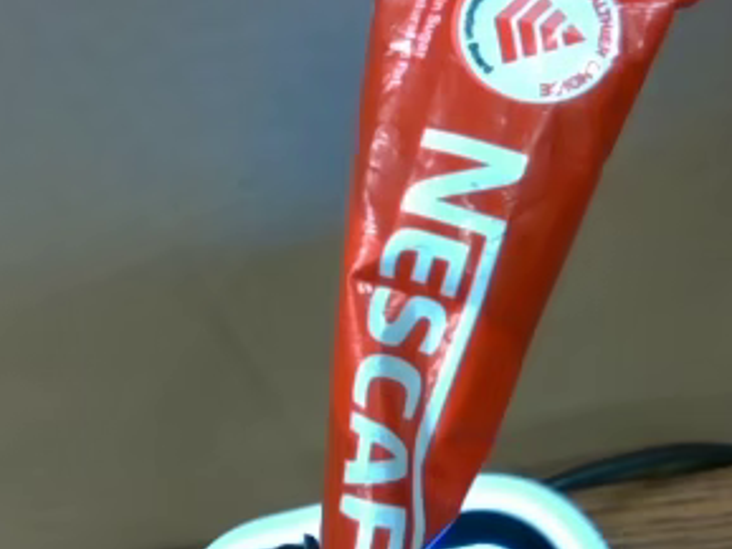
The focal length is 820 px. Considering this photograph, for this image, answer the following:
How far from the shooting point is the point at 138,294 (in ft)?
0.631

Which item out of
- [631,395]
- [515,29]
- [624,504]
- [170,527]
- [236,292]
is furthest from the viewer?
[170,527]

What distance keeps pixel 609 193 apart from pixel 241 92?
7.7cm

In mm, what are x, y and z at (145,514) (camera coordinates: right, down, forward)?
(-72, 78, 265)

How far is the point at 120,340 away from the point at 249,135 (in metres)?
0.073

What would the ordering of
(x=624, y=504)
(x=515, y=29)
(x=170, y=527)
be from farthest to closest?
1. (x=170, y=527)
2. (x=624, y=504)
3. (x=515, y=29)

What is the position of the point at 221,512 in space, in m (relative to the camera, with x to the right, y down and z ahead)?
(-0.046, 0.077, 0.262)

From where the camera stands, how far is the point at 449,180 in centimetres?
6.7

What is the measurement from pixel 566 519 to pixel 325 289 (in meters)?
0.073

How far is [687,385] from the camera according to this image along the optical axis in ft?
0.701

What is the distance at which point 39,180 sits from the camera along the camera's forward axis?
16.9cm

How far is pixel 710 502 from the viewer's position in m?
0.235

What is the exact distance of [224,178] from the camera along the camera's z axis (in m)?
0.167

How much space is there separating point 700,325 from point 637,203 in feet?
0.143

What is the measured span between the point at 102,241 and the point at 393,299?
127 millimetres

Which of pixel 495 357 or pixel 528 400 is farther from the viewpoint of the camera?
pixel 528 400

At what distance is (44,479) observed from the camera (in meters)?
0.251

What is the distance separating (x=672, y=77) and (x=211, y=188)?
9.1cm

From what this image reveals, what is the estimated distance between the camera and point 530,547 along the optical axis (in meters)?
0.151

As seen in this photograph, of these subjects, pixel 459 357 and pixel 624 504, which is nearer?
pixel 459 357

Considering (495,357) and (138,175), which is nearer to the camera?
(495,357)

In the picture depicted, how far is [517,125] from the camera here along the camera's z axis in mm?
65

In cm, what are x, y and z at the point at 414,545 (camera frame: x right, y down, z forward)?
(0.4, 2.5, 7.5)
